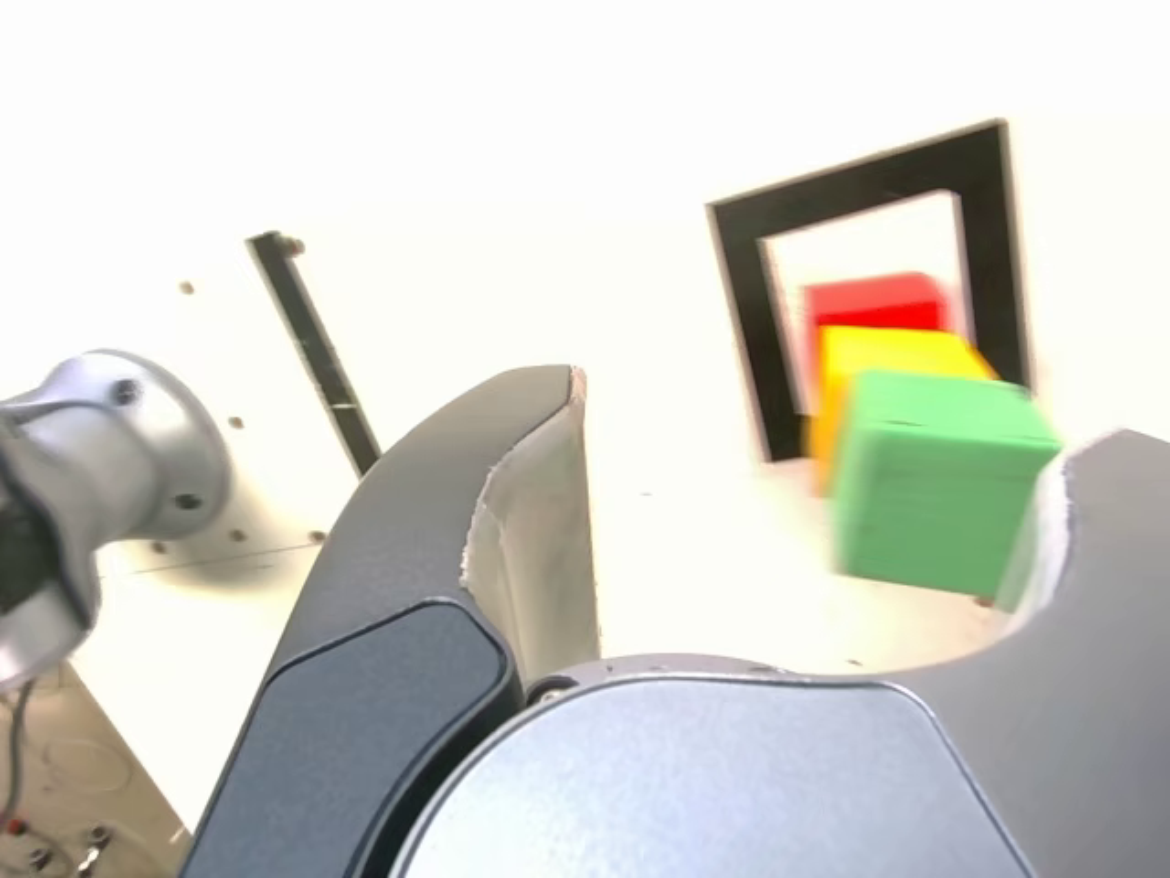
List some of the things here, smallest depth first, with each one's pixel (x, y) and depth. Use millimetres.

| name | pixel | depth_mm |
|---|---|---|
| yellow cube | [845, 352] | 202 |
| red cube | [907, 300] | 220 |
| black square frame | [971, 163] | 231 |

